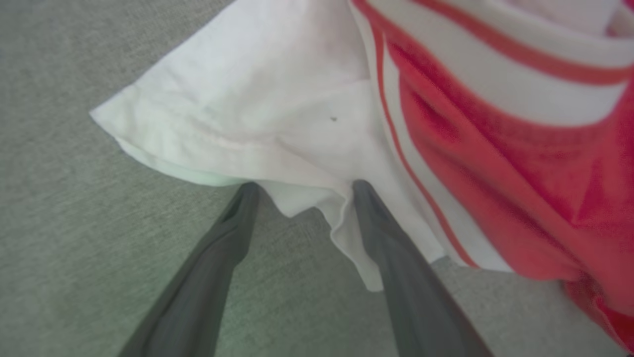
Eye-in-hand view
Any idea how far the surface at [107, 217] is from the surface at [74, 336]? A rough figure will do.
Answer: 2in
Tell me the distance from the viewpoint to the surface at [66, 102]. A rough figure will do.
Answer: 3in
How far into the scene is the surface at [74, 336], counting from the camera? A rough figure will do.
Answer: 3in
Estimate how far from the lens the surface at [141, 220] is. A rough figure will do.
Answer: 3in
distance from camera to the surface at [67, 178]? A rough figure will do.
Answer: 3in
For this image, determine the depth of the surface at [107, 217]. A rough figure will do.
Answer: 3in
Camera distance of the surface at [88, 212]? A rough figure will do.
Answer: 3in
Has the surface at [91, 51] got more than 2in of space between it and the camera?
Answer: yes
